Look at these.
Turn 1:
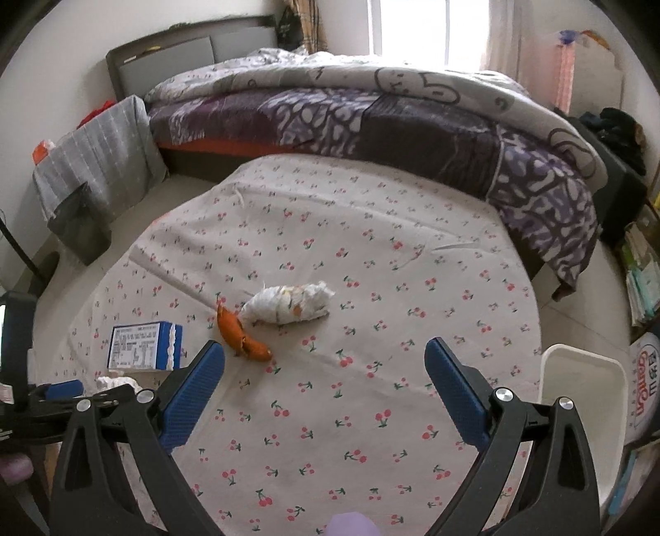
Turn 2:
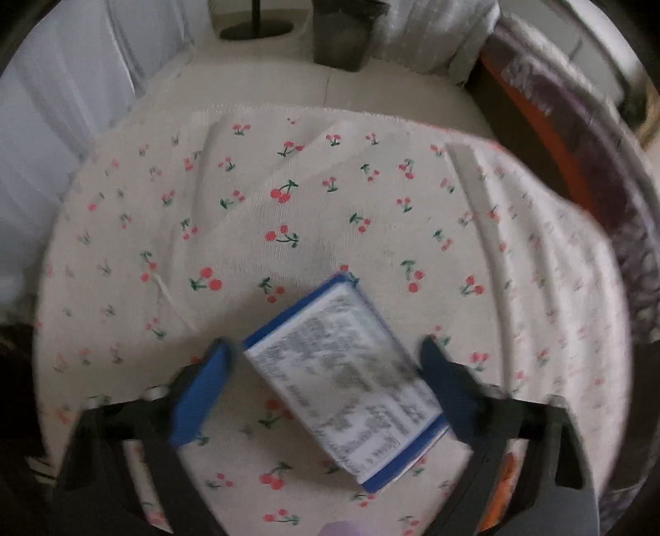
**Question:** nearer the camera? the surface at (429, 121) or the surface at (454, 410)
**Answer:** the surface at (454, 410)

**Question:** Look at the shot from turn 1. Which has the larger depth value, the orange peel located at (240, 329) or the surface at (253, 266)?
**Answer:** the surface at (253, 266)

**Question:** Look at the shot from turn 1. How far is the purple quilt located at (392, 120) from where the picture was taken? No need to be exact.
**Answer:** 40 cm

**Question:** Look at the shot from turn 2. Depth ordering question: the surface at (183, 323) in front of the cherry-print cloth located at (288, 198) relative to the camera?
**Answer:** yes

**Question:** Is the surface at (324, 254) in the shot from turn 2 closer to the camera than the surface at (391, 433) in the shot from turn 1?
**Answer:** yes

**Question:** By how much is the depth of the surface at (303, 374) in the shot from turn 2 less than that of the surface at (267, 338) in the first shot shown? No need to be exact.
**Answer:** 14 cm

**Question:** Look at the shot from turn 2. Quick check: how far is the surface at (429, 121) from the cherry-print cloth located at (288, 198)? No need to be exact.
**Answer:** 70 cm

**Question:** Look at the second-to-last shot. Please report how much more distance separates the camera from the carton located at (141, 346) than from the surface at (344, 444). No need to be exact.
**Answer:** 4 cm

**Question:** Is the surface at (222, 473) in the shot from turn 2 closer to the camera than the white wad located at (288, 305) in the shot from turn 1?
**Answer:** yes

